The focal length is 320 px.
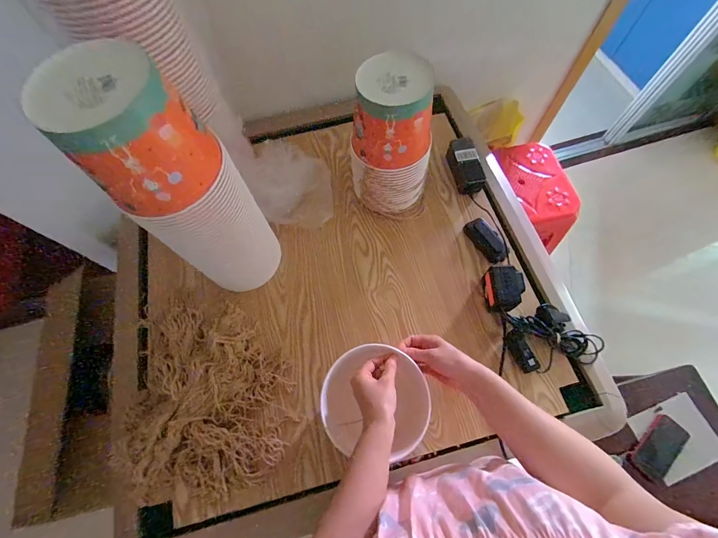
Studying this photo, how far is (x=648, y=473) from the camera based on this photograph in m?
0.771

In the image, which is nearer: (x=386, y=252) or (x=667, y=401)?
(x=386, y=252)

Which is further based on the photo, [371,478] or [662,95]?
[662,95]

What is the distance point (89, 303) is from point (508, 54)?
146.0 cm

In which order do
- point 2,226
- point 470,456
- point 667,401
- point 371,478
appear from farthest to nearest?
point 667,401, point 470,456, point 2,226, point 371,478

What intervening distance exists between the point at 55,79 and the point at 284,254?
0.443 m

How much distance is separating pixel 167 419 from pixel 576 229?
2.407 metres

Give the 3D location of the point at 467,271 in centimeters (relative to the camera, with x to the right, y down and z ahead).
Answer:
(22.9, 0.6, 67.7)

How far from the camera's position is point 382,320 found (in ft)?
2.115

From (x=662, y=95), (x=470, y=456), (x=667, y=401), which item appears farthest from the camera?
(x=662, y=95)

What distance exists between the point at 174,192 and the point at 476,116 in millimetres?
1062

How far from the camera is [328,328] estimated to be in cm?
64.1

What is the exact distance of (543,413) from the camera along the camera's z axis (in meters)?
0.412

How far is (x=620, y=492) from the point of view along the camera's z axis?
0.346m

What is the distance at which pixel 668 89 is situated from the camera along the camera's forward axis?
1422 mm

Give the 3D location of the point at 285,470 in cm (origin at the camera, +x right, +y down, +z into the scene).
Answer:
(-12.4, 34.0, 54.1)

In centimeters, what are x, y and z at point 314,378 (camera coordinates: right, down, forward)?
(-8.4, 20.6, 60.7)

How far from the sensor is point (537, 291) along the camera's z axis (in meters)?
0.671

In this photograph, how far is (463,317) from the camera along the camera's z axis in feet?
2.096

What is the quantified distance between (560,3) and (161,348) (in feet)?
4.785

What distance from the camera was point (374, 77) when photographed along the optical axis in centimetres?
52.8

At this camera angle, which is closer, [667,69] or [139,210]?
[139,210]

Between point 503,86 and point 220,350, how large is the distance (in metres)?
1.341
